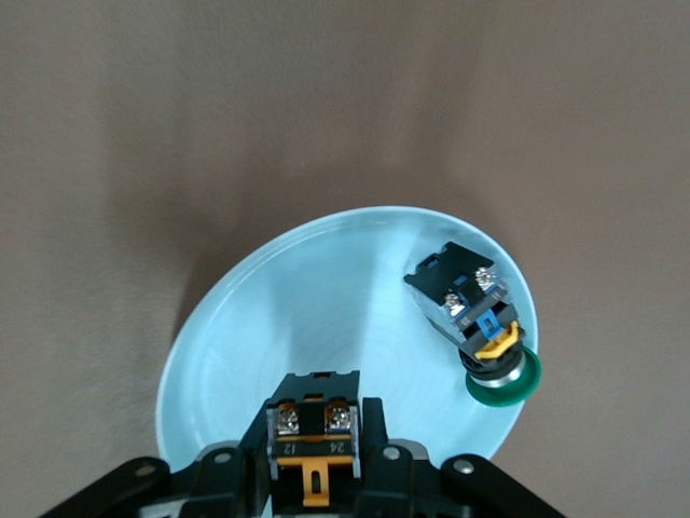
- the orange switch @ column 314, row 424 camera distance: 126 mm
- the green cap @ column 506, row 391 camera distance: 202 mm
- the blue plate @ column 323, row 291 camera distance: 189 mm
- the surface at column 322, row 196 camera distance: 177 mm
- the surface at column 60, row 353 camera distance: 166 mm
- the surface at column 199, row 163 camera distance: 158 mm
